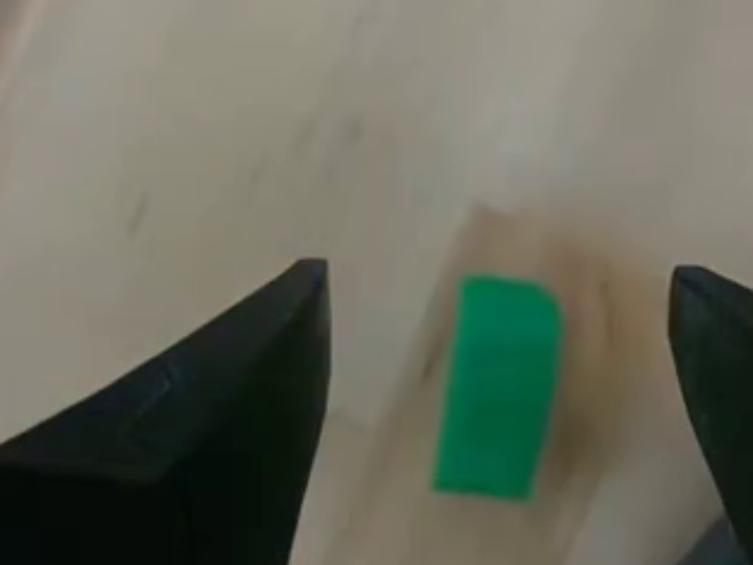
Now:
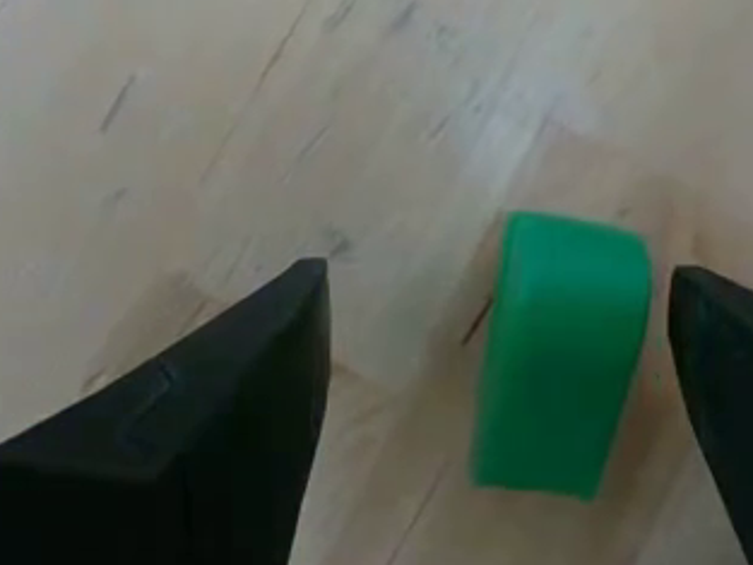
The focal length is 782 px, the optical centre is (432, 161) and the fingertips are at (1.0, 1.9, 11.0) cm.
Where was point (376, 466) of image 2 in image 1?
[359, 481]
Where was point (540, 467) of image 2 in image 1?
[485, 476]
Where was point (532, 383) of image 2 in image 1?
[478, 408]
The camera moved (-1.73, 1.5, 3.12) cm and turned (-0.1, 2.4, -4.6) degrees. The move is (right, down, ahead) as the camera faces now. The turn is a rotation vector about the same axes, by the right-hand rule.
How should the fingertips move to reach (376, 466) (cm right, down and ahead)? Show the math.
Match in image 1: (359, 481)
Lens distortion: small
With the camera's turn undone = (359, 481) rotated by (0.1, -2.4, 4.6) degrees = (300, 473)
Parallax in x = 300 − 376 = -76 px
Pixels from centre = 300 − 432 = -132 px
Depth = (focal length × move right − pixels from centre × move ahead) ÷ parallax = (782 × (-1.73) − (-132) × 3.12) ÷ (-76) = (-1352.86 − (-411.84)) ÷ (-76) = -941.02 ÷ (-76) = 12.4 cm
Right of the camera = (x − centre x) × depth ÷ focal length = (376 − 432) × 12.4 ÷ 782 = -0.9 cm
Down from the camera = (y − centre y) × depth ÷ focal length = (466 − 161) × 12.4 ÷ 782 = 4.8 cm
From the fingertips = (right, down, depth) − fingertips = (-0.9, 4.8, 12.4) − (1.0, 1.9, 11.0) = (-1.9, 2.9, 1.4) cm
Is that point where the fingertips would close? no
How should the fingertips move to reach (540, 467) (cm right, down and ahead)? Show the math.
Match in image 1: (485, 476)
Lens distortion: small
With the camera's turn undone = (485, 476) rotated by (0.1, -2.4, 4.6) degrees = (427, 476)
Parallax in x = 427 − 540 = -113 px
Pixels from centre = 427 − 432 = -5 px
Depth = (focal length × move right − pixels from centre × move ahead) ÷ parallax = (782 × (-1.73) − (-5) × 3.12) ÷ (-113) = (-1352.86 − (-15.6)) ÷ (-113) = -1337.26 ÷ (-113) = 11.8 cm
Right of the camera = (x − centre x) × depth ÷ focal length = (540 − 432) × 11.8 ÷ 782 = 1.6 cm
Down from the camera = (y − centre y) × depth ÷ focal length = (467 − 161) × 11.8 ÷ 782 = 4.6 cm
From the fingertips = (right, down, depth) − fingertips = (1.6, 4.6, 11.8) − (1.0, 1.9, 11.0) = (0.6, 2.7, 0.8) cm
Is that point where the fingertips would close? no
